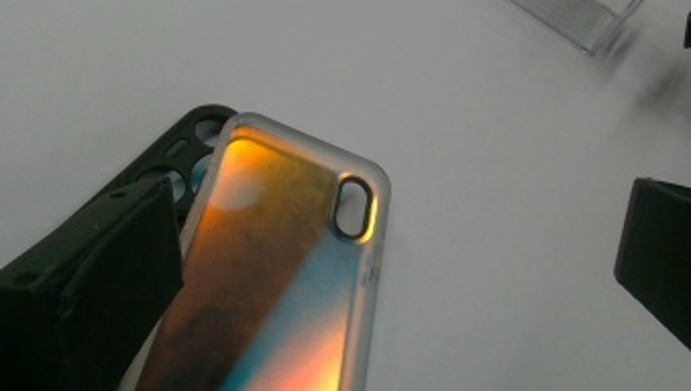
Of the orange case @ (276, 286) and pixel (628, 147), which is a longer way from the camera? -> pixel (628, 147)
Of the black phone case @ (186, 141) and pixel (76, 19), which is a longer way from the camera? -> pixel (76, 19)
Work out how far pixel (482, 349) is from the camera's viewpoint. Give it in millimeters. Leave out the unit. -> 184
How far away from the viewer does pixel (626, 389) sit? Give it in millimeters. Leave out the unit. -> 192
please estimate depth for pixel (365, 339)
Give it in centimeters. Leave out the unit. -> 17.2
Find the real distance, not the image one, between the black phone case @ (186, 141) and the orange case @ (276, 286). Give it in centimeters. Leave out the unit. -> 7.3
